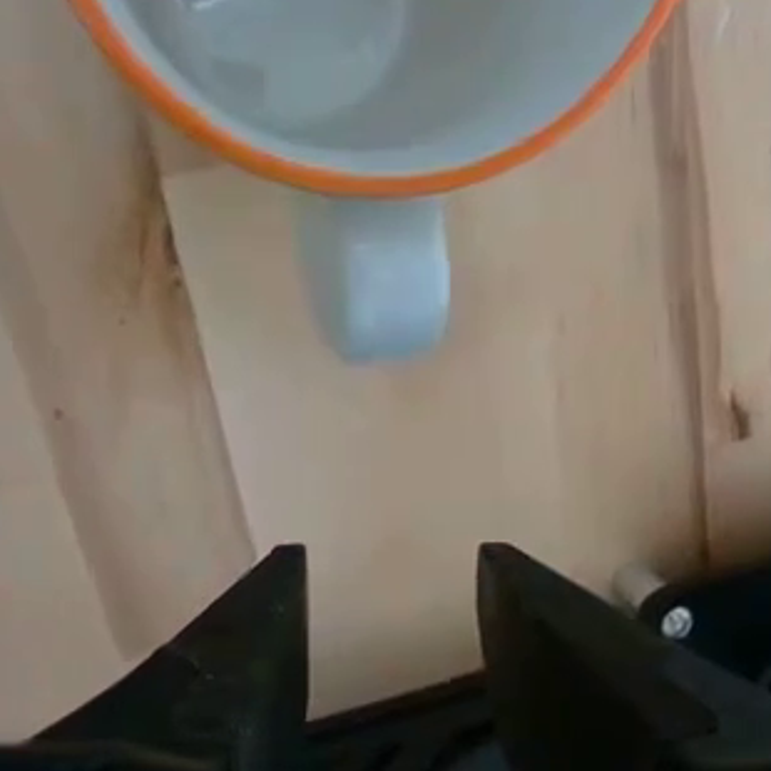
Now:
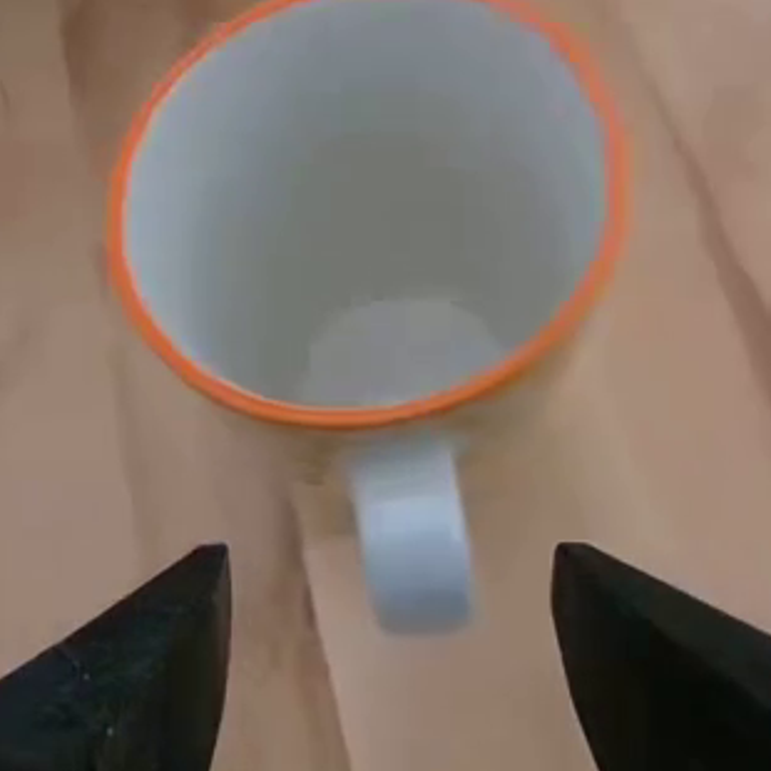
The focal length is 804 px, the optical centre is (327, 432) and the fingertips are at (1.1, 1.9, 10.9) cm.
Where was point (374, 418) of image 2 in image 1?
[376, 189]
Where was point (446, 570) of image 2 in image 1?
[421, 327]
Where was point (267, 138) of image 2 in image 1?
out of view
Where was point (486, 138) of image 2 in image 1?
out of view
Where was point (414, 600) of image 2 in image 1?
[384, 354]
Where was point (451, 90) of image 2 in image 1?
out of view
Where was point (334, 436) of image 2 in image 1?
[337, 194]
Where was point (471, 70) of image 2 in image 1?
out of view
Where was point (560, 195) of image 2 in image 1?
out of view
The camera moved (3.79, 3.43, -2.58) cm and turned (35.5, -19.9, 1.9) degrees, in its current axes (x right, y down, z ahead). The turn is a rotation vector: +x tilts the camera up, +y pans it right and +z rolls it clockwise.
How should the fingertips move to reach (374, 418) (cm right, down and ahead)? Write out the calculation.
Match in image 1: (376, 189)
Lens distortion: small
Corrected for the turn = (376, 189) rotated by (-35.5, 19.9, -1.9) degrees = (686, 704)
Parallax in x = 686 - 374 = 312 px
Pixels from centre = 686 - 327 = 359 px
Depth = (focal length * move right - pixels from centre * move ahead) / parallax = (804 * 3.79 - 359 * (-2.58)) / 312 = (3047.16 - (-926.22)) / 312 = 3973.38 / 312 = 12.7 cm
Right of the camera = (x - centre x) * depth / focal length = (374 - 327) * 12.7 / 804 = 0.7 cm
Down from the camera = (y - centre y) * depth / focal length = (418 - 432) * 12.7 / 804 = -0.2 cm
Offset = (right, down, depth) - fingertips = (0.7, -0.2, 12.7) - (1.1, 1.9, 10.9) = (-0.4, -2.1, 1.8) cm
Between the fingers? no
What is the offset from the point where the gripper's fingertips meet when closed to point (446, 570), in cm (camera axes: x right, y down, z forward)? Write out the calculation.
Match in image 1: (421, 327)
Lens distortion: small
Corrected for the turn = (421, 327) rotated by (-35.5, 19.9, -1.9) degrees = (779, 877)
Parallax in x = 779 - 446 = 333 px
Pixels from centre = 779 - 327 = 452 px
Depth = (focal length * move right - pixels from centre * move ahead) / parallax = (804 * 3.79 - 452 * (-2.58)) / 333 = (3047.16 - (-1166.16)) / 333 = 4213.32 / 333 = 12.7 cm
Right of the camera = (x - centre x) * depth / focal length = (446 - 327) * 12.7 / 804 = 1.9 cm
Down from the camera = (y - centre y) * depth / focal length = (570 - 432) * 12.7 / 804 = 2.2 cm
Offset = (right, down, depth) - fingertips = (1.9, 2.2, 12.7) - (1.1, 1.9, 10.9) = (0.8, 0.3, 1.8) cm
Between the fingers? no
